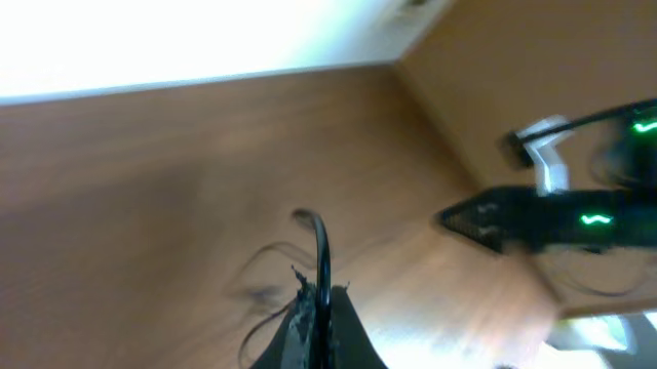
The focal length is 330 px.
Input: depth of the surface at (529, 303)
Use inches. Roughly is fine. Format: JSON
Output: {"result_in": 31}
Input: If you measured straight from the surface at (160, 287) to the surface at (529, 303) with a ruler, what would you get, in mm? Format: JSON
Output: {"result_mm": 789}
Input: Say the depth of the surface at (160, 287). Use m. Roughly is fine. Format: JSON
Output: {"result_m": 0.41}
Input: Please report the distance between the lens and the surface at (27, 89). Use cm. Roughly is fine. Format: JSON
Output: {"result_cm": 42}
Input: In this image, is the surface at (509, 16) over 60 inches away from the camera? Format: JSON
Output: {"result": false}
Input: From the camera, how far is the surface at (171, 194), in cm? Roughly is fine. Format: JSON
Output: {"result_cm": 48}
